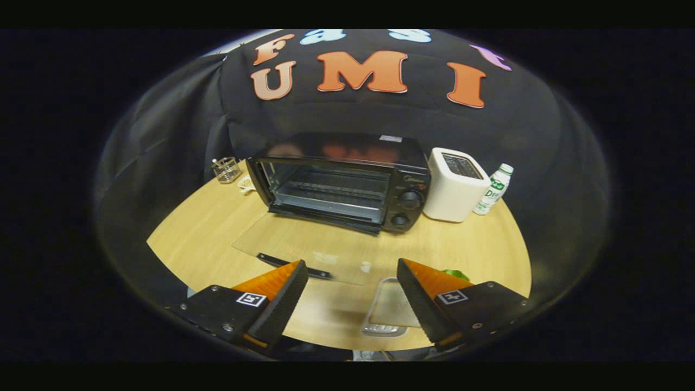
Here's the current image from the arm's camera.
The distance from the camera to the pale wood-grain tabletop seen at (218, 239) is 40.2 centimeters.
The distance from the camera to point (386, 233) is 40.3 centimeters.
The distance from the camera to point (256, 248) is 37.9 centimeters.
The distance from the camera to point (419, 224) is 41.4 centimeters.
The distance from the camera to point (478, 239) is 35.5 centimeters.
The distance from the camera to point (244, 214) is 48.8 centimeters.
